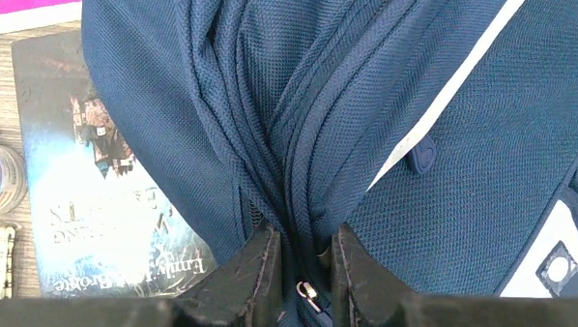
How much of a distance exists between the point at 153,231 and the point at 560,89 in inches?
11.24

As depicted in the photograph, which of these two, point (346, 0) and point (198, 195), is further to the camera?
point (198, 195)

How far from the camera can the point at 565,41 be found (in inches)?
8.47

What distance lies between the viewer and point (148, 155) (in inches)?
6.86

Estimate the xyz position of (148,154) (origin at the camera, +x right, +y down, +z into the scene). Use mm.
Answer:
(-57, -4, 174)

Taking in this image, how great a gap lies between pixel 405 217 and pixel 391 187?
0.59 inches

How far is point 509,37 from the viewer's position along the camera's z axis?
0.20 m

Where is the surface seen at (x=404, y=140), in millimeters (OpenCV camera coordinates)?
(40, -8, 142)

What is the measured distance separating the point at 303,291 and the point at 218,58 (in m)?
0.08

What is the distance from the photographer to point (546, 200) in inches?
8.05

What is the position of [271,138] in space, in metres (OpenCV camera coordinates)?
(-0.006, -0.008, 0.138)

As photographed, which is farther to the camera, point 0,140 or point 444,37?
point 0,140

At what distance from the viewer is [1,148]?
0.35 m

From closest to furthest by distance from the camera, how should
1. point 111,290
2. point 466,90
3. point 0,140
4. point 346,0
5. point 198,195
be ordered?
1. point 346,0
2. point 198,195
3. point 466,90
4. point 111,290
5. point 0,140

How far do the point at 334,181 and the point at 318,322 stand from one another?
2.08 inches

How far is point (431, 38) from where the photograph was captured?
140mm

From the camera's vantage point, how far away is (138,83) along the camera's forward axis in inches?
6.74

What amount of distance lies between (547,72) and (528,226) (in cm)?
8.2

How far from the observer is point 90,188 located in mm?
330

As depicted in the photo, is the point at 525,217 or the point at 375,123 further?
the point at 525,217

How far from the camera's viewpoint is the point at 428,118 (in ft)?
0.48

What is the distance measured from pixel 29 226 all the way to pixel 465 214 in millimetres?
338

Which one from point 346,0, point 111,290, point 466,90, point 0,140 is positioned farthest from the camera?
point 0,140
